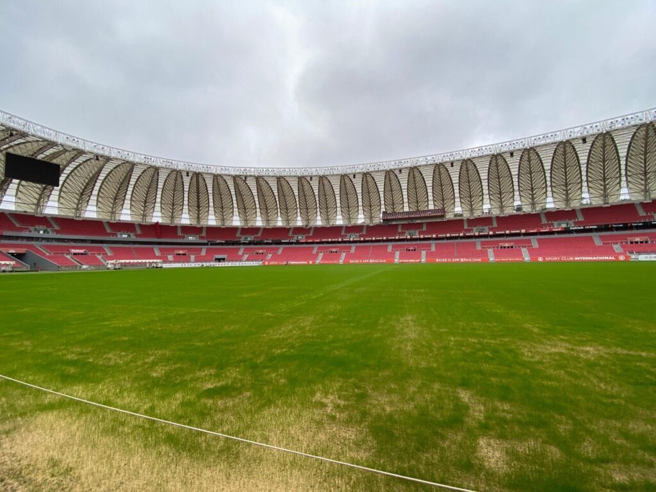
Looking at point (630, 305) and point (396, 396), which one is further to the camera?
point (630, 305)

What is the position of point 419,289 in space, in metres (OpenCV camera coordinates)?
(4.63, 2.21, 13.81)

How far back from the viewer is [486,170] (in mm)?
49656

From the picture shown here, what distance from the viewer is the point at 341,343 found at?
5.77 m

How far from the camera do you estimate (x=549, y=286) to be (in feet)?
46.0

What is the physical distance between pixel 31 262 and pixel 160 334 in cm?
5521

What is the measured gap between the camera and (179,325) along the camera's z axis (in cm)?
758

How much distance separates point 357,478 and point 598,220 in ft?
221

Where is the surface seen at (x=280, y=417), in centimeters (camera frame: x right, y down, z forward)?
(-55, 197, 315)

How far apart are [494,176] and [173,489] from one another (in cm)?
5942

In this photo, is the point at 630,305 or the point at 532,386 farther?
the point at 630,305

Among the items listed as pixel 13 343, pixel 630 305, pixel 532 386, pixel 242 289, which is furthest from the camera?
pixel 242 289

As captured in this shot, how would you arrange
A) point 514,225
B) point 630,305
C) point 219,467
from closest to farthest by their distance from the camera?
point 219,467 → point 630,305 → point 514,225

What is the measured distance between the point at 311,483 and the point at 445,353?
3.72m

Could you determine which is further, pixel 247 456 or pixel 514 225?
pixel 514 225

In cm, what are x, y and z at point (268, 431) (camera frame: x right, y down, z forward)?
(-62, 195, 288)

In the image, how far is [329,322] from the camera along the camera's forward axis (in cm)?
755

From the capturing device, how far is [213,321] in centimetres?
783

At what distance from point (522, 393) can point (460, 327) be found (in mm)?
3375

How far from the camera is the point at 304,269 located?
37.2m

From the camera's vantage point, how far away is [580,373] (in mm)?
4188

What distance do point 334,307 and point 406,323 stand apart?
291 cm

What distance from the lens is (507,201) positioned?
174 feet
